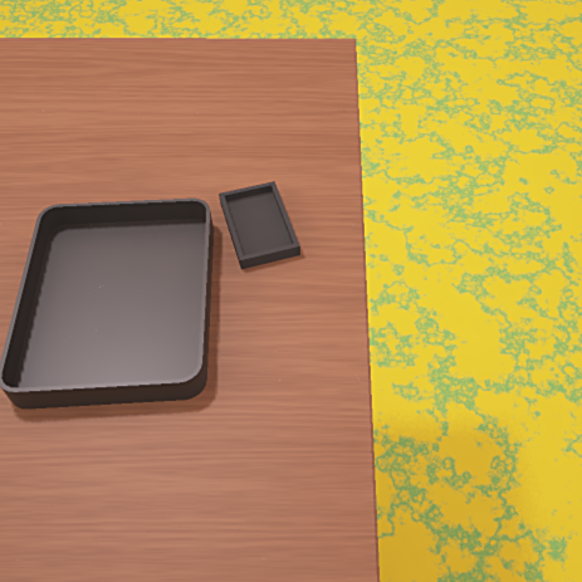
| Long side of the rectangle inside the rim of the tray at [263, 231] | 74 mm |
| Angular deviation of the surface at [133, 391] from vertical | 1° |
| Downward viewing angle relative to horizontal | 53° |
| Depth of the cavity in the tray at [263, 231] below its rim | 8 mm |
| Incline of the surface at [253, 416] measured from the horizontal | 0° |
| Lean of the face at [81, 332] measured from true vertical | 90° |
